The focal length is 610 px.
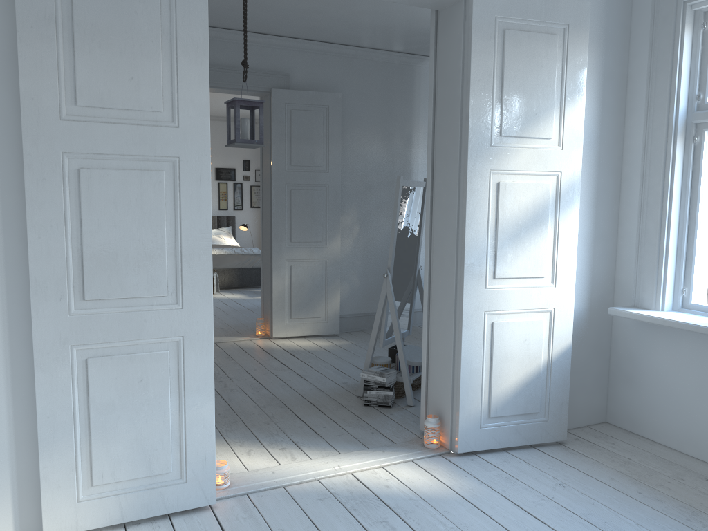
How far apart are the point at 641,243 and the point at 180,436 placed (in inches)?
103

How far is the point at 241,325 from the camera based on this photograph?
6569 mm

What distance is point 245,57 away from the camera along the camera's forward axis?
434cm

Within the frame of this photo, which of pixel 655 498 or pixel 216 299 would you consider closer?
pixel 655 498

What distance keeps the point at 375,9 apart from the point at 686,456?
12.3ft

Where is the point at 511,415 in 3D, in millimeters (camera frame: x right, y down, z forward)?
(847, 745, 3285)

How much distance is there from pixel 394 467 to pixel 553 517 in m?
0.81

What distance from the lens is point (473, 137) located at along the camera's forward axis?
9.90 ft

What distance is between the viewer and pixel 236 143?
425 centimetres

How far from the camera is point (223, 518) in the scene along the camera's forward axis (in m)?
2.57

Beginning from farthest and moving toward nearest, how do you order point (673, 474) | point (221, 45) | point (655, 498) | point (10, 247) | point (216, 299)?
point (216, 299)
point (221, 45)
point (673, 474)
point (655, 498)
point (10, 247)

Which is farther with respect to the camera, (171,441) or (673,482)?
(673,482)

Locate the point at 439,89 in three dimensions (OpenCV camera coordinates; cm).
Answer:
(45, -98, 322)

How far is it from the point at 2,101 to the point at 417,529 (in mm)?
2263

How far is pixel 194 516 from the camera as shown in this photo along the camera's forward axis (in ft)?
8.47

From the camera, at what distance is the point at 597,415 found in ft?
12.2

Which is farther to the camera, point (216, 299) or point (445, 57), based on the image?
point (216, 299)

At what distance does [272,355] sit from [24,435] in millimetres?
3018

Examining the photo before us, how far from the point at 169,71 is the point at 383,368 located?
235 centimetres

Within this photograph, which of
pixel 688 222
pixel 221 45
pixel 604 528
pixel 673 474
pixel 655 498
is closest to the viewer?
pixel 604 528

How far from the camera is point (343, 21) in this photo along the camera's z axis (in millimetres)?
5106

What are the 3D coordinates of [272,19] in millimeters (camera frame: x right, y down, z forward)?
(-675, -2125, 5053)

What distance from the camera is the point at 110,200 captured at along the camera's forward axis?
2.32 m
